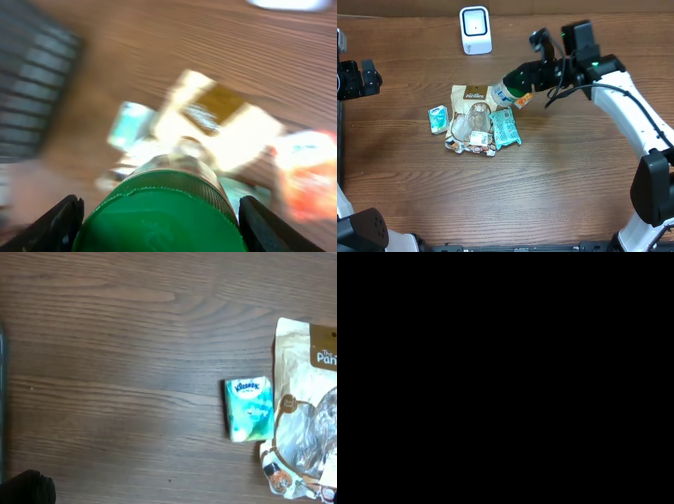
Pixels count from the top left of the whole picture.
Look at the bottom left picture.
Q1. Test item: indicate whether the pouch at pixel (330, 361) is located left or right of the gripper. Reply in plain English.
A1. Compared with the jaws, the pouch at pixel (330, 361) is off to the right.

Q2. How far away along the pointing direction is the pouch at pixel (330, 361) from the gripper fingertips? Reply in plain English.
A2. The remaining forward travel before the fingers are even with the pouch at pixel (330, 361) is 28.2 cm.

